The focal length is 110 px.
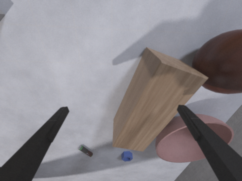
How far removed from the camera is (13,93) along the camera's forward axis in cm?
17.0

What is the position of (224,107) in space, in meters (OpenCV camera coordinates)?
(0.196, 0.031, 0.200)

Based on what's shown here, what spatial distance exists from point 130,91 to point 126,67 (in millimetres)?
34

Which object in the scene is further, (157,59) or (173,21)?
(173,21)

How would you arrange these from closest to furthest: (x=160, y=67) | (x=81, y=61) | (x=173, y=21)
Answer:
(x=160, y=67), (x=173, y=21), (x=81, y=61)

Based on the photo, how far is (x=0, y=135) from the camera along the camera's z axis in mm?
228

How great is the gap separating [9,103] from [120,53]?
0.678 feet

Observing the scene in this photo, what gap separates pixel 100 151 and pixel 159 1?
31.7cm

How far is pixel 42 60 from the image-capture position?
0.467 ft

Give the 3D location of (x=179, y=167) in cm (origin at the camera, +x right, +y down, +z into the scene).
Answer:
(19.1, 25.3, 34.7)

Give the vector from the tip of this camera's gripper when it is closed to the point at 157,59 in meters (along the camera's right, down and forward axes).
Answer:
(0.031, -0.044, -0.002)

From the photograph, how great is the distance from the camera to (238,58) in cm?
8.9

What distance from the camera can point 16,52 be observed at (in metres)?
0.136

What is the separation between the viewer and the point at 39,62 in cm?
14.4

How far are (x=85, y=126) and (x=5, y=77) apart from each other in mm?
147

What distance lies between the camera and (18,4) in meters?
0.110

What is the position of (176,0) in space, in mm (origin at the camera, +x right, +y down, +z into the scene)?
(58, -95, 112)

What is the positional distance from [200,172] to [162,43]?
36.33 inches

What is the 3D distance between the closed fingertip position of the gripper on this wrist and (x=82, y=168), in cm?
34.6

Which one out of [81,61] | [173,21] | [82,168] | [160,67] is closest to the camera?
[160,67]

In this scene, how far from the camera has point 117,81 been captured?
0.534 feet

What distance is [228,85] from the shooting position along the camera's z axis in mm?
101

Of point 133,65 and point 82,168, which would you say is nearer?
point 133,65

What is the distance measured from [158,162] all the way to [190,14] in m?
0.365

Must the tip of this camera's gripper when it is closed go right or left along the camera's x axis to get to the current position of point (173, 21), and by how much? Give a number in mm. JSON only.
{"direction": "right", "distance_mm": 59}

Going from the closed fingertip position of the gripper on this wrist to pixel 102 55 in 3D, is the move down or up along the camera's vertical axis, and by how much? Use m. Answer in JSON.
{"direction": "up", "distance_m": 0.063}
